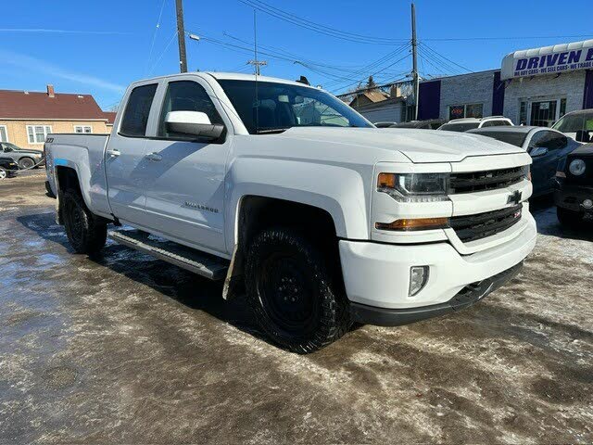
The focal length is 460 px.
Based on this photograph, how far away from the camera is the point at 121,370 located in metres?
3.14

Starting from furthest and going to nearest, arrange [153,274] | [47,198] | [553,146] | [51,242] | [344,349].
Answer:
[47,198] > [553,146] > [51,242] > [153,274] > [344,349]

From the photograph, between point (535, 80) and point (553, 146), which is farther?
point (535, 80)

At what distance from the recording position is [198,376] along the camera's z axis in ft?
9.87

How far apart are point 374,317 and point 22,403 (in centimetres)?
216

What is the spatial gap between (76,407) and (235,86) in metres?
2.59

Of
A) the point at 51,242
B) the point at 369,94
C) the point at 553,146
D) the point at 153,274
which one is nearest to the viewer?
the point at 153,274

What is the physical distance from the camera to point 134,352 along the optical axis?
3.39 meters

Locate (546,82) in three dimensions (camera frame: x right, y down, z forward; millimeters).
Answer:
(10438, -5868, 19391)

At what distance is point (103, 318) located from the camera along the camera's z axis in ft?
13.3

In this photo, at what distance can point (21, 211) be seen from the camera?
403 inches

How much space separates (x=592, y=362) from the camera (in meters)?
3.08

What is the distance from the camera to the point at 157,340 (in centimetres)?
358

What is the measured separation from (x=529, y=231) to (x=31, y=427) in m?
3.48

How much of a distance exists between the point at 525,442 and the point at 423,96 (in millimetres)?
25064

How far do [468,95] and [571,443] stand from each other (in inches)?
906

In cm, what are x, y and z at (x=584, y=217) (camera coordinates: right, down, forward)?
(399, -7, 643)

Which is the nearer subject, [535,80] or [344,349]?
[344,349]

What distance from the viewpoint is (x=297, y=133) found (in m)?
3.17

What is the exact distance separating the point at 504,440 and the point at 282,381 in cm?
128

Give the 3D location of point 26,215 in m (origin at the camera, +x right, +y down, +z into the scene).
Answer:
(-5.65, -0.15, 9.70)

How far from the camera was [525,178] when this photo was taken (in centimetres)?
351

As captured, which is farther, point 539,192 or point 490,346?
point 539,192
